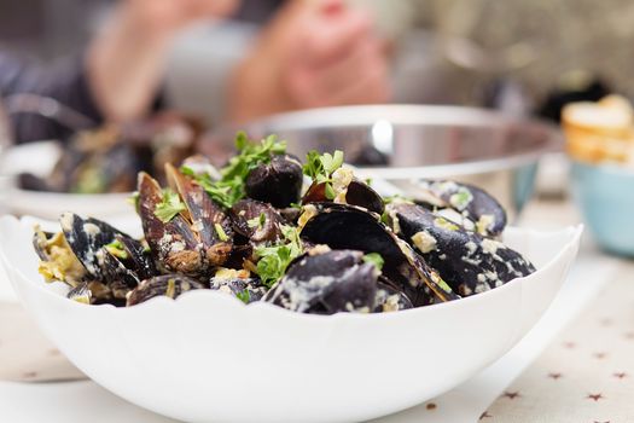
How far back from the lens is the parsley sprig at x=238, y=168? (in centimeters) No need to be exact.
56 centimeters
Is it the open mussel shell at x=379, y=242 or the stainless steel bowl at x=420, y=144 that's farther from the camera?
The stainless steel bowl
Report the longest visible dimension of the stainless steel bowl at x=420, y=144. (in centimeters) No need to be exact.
21 centimeters
